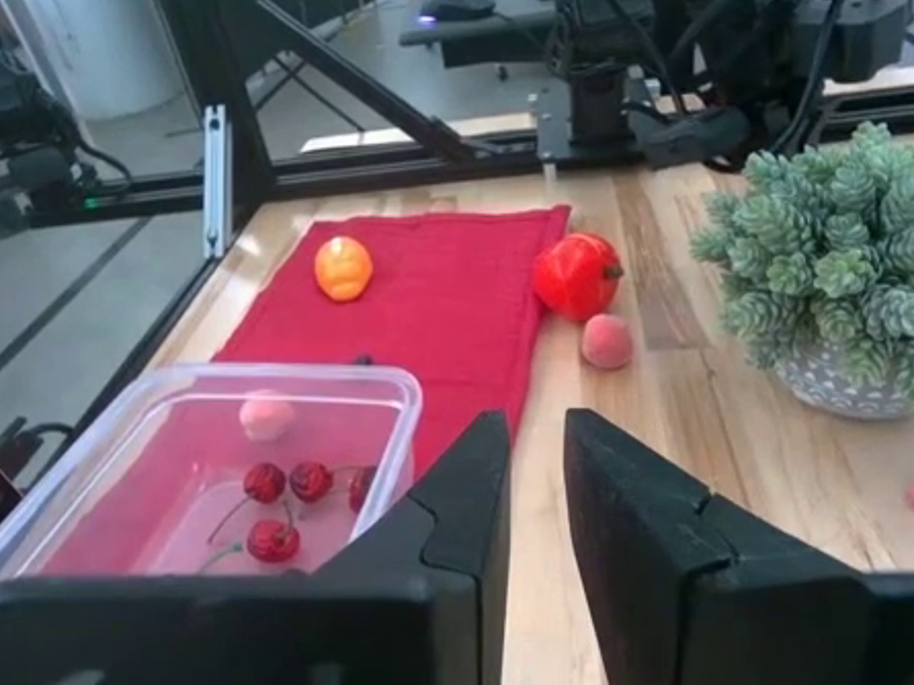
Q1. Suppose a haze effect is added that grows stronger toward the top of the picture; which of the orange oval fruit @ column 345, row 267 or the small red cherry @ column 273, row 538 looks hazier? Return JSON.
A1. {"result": "the orange oval fruit"}

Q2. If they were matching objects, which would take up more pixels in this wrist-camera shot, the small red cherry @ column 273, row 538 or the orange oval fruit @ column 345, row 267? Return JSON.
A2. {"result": "the small red cherry"}

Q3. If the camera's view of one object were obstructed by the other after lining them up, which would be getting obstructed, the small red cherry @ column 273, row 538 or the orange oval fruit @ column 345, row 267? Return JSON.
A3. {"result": "the orange oval fruit"}

